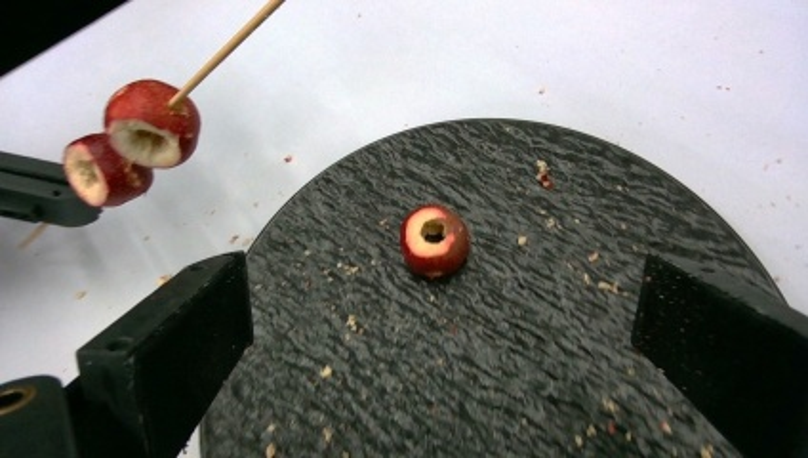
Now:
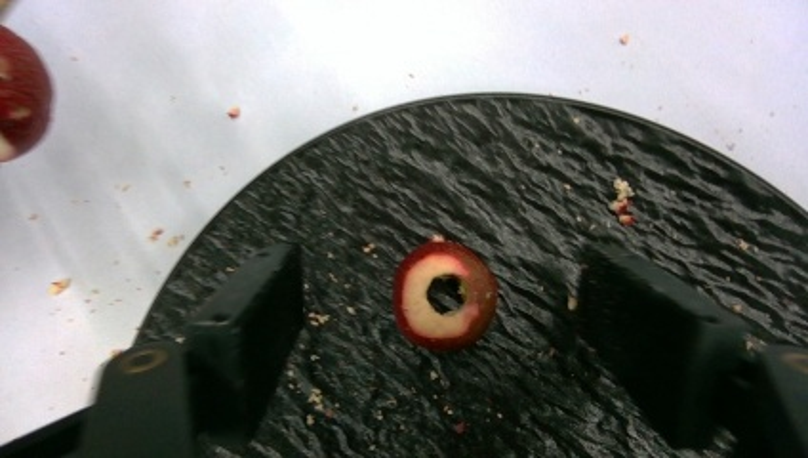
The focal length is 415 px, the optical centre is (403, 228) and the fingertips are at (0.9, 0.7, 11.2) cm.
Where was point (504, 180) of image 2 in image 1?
[468, 171]
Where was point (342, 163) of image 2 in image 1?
[361, 171]
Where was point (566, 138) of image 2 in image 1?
[503, 141]
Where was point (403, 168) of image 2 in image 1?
[402, 171]
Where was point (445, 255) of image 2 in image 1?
[431, 208]
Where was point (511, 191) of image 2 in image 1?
[473, 177]
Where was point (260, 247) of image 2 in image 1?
[306, 231]
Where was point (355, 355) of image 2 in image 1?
[377, 291]
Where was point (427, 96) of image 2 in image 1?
[415, 126]
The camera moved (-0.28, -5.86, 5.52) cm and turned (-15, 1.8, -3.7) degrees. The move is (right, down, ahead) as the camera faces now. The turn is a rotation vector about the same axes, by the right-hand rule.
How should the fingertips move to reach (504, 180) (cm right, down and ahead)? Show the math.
Match in image 1: (468, 171)
Lens distortion: small
Corrected for the turn = (468, 171) rotated by (15, -1.8, 3.7) degrees = (466, 58)
Disparity in y = 58 - 180 = -122 px
Pixels from centre = 58 - 228 = -170 px
Depth = (focal length * move down - pixels from centre * move ahead) / disparity = (415 * (-5.86) - (-170) * 5.52) / (-122) = (-2431.9 - (-938.4)) / (-122) = -1493.5 / (-122) = 12.2 cm
Right of the camera = (x - centre x) * depth / focal length = (504 - 403) * 12.2 / 415 = 3.0 cm
Down from the camera = (y - centre y) * depth / focal length = (180 - 228) * 12.2 / 415 = -1.4 cm
From the fingertips = (right, down, depth) - fingertips = (3.0, -1.4, 12.2) - (0.9, 0.7, 11.2) = (2.1, -2.1, 1.0) cm
Between the fingers? no
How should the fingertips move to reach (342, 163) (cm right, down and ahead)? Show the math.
Match in image 1: (361, 171)
Lens distortion: small
Corrected for the turn = (361, 171) rotated by (15, -1.8, 3.7) degrees = (352, 50)
Disparity in y = 50 - 163 = -113 px
Pixels from centre = 50 - 228 = -178 px
Depth = (focal length * move down - pixels from centre * move ahead) / disparity = (415 * (-5.86) - (-178) * 5.52) / (-113) = (-2431.9 - (-982.56)) / (-113) = -1449.34 / (-113) = 12.8 cm
Right of the camera = (x - centre x) * depth / focal length = (342 - 403) * 12.8 / 415 = -1.9 cm
Down from the camera = (y - centre y) * depth / focal length = (163 - 228) * 12.8 / 415 = -2.0 cm
From the fingertips = (right, down, depth) - fingertips = (-1.9, -2.0, 12.8) - (0.9, 0.7, 11.2) = (-2.8, -2.7, 1.6) cm
Between the fingers? no
